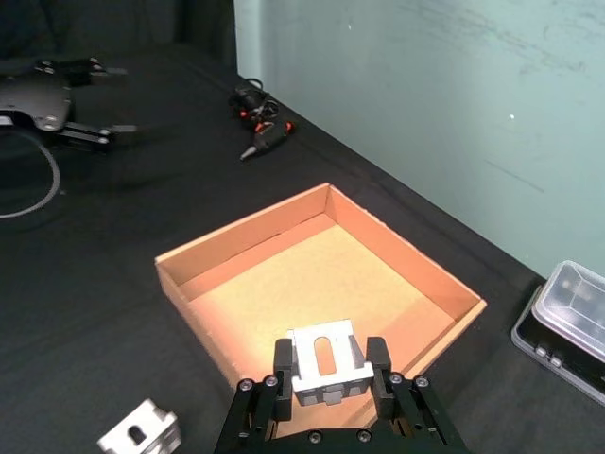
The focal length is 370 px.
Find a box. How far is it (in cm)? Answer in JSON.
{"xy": [312, 259], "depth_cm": 37.8}
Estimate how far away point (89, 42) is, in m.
0.766
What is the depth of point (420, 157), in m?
0.787
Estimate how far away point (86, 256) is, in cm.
34.8
